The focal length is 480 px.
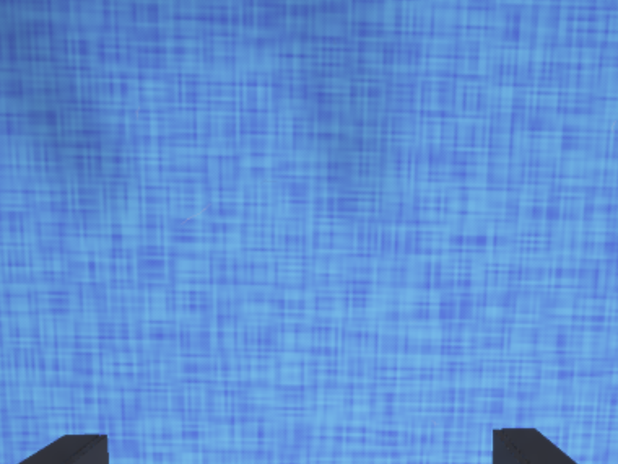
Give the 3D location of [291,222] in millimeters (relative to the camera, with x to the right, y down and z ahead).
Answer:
(-6, -3, 209)

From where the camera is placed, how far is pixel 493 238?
0.20 m

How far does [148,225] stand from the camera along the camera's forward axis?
0.21 metres

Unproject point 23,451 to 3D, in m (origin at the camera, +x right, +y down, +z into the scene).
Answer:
(-0.128, 0.100, 0.219)

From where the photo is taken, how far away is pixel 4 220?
0.717ft

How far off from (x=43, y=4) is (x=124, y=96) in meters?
0.05

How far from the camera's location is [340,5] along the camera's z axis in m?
0.21

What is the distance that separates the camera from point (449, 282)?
20.4 cm

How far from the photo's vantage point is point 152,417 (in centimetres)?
21.4

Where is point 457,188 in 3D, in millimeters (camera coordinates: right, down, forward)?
(65, -18, 203)

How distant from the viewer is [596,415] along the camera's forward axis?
19.9 centimetres

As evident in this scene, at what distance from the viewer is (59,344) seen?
8.55 inches

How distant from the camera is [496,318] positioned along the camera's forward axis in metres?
0.20
